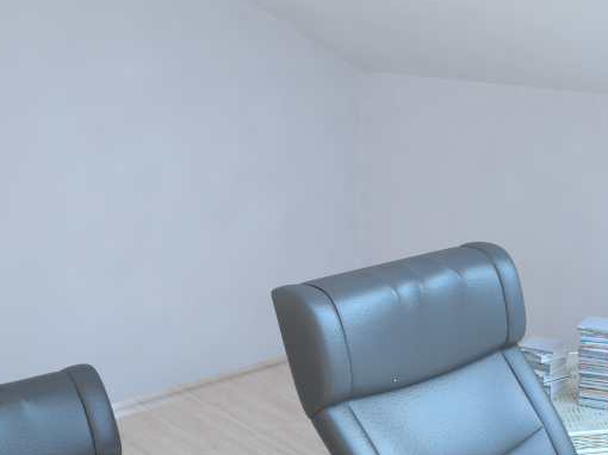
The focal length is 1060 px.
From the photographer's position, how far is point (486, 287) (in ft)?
9.40

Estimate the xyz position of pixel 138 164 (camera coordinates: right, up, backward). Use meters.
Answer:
(-0.76, 0.29, -4.87)

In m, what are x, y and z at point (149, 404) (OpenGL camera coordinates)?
(-0.74, -0.85, -5.09)

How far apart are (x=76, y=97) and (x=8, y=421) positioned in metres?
2.18

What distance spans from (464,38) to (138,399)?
2290 mm

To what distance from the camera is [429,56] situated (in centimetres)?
480

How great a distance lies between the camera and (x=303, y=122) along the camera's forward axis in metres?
5.40

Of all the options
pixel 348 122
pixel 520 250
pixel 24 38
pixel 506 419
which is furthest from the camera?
pixel 348 122

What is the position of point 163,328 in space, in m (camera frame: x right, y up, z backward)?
(-0.67, -0.48, -5.11)

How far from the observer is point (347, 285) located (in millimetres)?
2637

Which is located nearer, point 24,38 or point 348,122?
point 24,38

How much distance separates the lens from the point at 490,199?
4.97 metres

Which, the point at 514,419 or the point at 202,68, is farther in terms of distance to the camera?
the point at 202,68

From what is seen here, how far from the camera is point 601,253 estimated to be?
4.51m

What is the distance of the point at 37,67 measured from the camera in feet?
14.7

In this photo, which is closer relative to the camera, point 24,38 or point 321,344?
point 321,344

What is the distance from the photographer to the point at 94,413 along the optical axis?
112 inches

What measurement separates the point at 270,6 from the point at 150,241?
124 cm

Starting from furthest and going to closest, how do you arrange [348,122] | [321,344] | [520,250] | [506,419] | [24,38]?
[348,122]
[520,250]
[24,38]
[506,419]
[321,344]

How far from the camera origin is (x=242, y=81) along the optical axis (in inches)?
202

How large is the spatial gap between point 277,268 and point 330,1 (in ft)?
4.99

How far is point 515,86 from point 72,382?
8.74 ft

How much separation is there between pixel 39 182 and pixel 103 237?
1.33 feet
